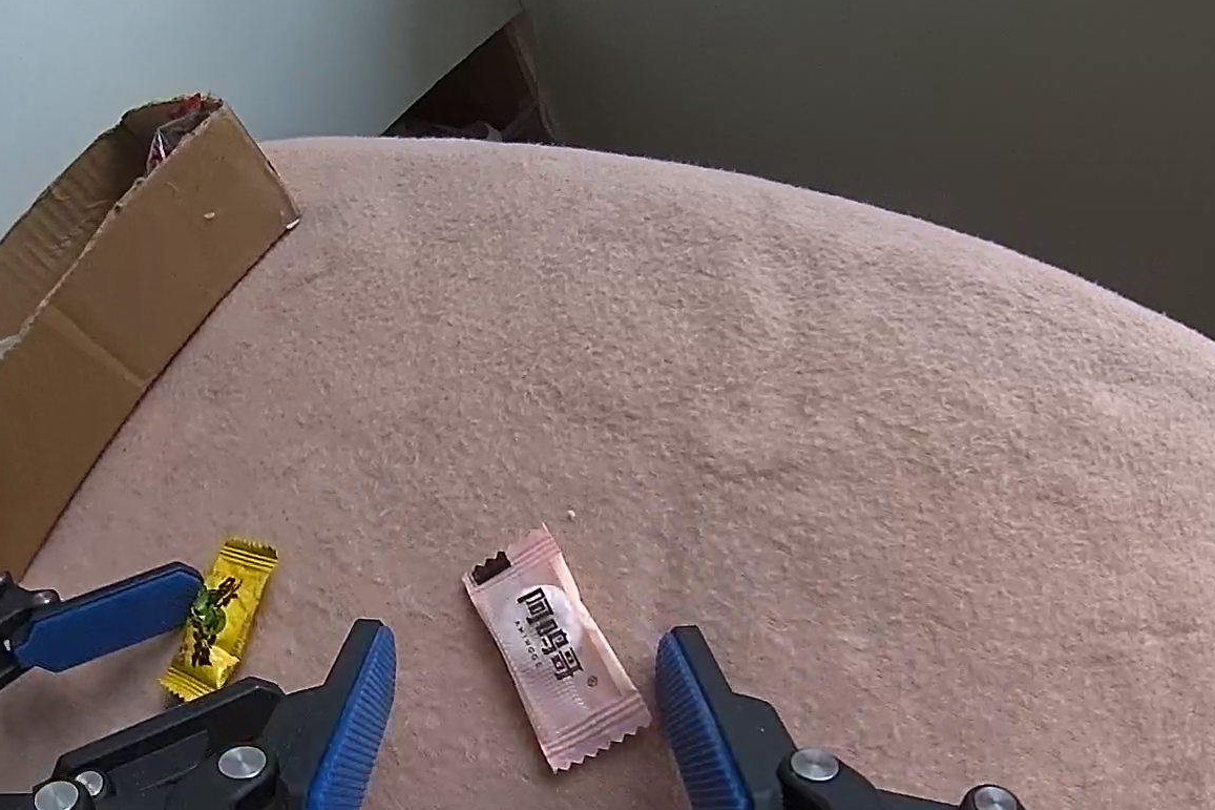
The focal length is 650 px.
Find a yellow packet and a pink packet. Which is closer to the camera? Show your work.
Yellow packet: at (225, 609), depth: about 15.6 cm
Pink packet: at (580, 700), depth: about 12.1 cm
Depths: 12.1 < 15.6
Closer: pink packet
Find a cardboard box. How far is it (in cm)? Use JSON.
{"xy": [113, 268], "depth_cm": 19.1}
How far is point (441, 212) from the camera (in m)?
0.213
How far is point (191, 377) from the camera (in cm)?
22.1
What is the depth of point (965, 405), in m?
0.122
